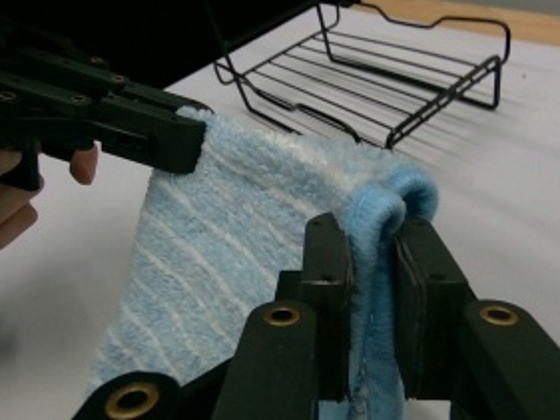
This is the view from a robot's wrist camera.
The estimated distance from the rack at <385, 70> to point <12, 82> is 0.306 meters.
Measured from the camera, point <50, 204> is 0.408 meters away.
Point <12, 82> has a depth from the camera of 0.171 meters.
When point <527, 154> and the rack at <385, 70> are compared by distance to the camera, the closer is point <527, 154>.
When point <559, 10> and point <270, 64> are compared by camera distance, the farther is point <559, 10>.
Point <270, 64> lies at a distance from point <559, 10> of about 1.250 meters.
